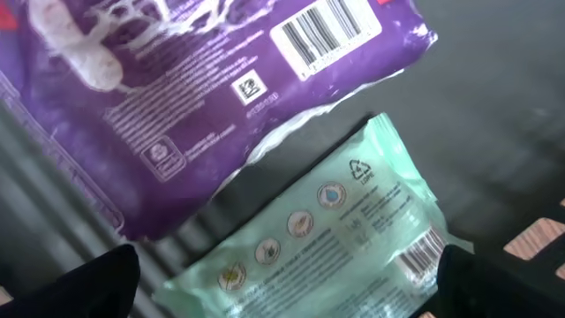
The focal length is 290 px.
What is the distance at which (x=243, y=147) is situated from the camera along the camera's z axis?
0.305 feet

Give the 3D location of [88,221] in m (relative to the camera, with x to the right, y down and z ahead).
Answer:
(-0.096, 0.030, 0.139)

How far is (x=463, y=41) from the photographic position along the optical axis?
152 mm

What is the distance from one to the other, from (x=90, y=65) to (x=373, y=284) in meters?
0.138

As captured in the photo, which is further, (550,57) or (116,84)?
(550,57)

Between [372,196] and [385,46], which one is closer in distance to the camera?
[385,46]

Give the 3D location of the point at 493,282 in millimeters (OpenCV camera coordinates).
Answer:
(51, 30, 70)

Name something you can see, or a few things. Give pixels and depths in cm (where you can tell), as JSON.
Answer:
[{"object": "mint-green packet", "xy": [327, 230]}, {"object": "purple packet", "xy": [176, 105], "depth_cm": 8.7}]

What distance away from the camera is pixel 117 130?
0.283 ft

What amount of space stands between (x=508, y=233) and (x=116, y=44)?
0.625ft

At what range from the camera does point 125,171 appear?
88 millimetres

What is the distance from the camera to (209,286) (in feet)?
0.440

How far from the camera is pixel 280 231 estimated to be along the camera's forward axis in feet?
0.451

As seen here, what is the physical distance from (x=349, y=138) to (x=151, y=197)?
95mm

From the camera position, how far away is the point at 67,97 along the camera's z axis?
86 millimetres

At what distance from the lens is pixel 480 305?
0.245 ft

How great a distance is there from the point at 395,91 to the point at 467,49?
46mm

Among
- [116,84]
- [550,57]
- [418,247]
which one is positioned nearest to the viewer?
[116,84]
